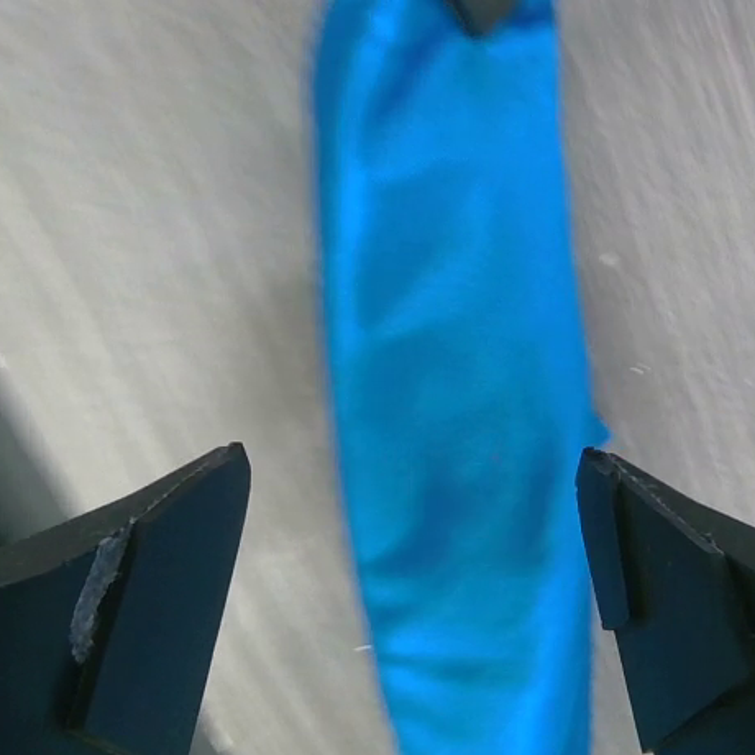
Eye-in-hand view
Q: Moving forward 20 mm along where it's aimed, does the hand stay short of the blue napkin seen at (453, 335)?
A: yes
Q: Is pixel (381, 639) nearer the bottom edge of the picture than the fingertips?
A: yes
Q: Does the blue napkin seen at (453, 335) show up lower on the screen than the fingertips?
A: no
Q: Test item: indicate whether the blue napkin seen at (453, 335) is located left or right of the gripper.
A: right
